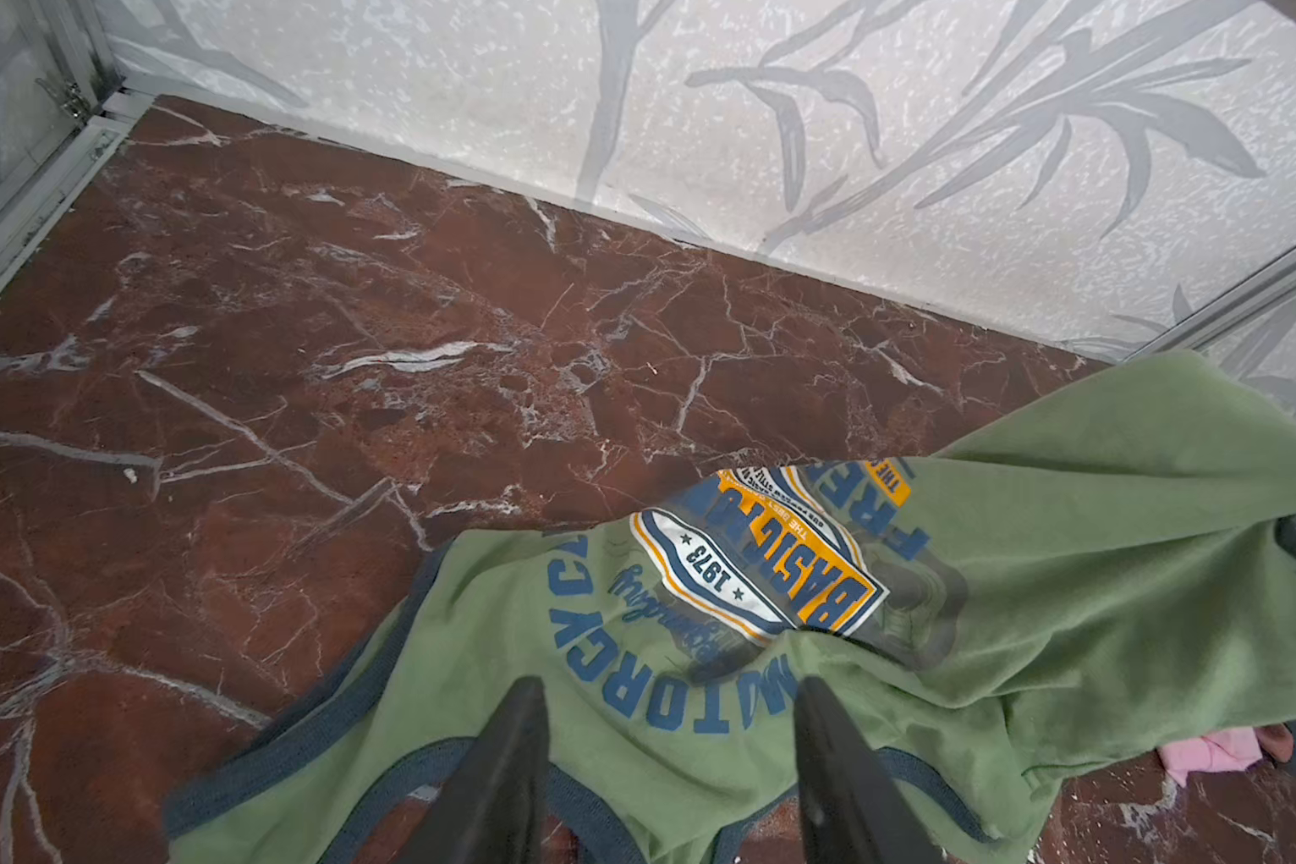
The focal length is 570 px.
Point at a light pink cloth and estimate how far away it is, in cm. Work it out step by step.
Location: (1227, 751)
Endpoints: (1164, 767), (1258, 742)
Apparent size = √((1258 − 1164)² + (767 − 742)²) = 97 px
Physical size ≈ 8.2 cm
Distance from the camera = focal length × physical size ÷ apparent size = 570 × 8.2 ÷ 97 = 48.2 cm
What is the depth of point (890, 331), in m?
0.625
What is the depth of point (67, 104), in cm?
43.4
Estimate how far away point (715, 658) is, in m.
0.305
